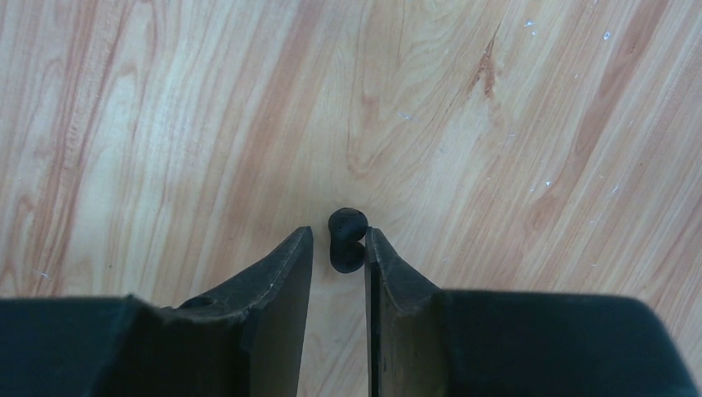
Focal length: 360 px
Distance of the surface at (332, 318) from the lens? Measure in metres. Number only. 0.17
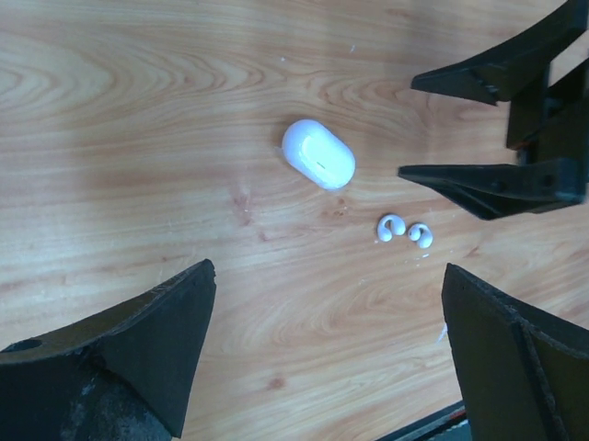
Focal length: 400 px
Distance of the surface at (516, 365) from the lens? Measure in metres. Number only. 0.08
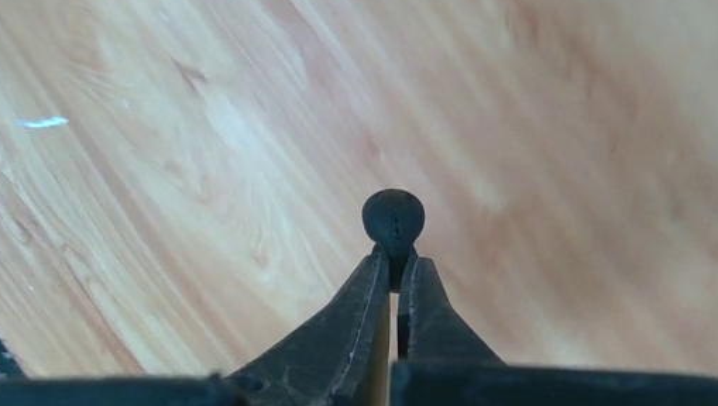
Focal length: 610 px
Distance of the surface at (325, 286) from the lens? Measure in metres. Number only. 0.34
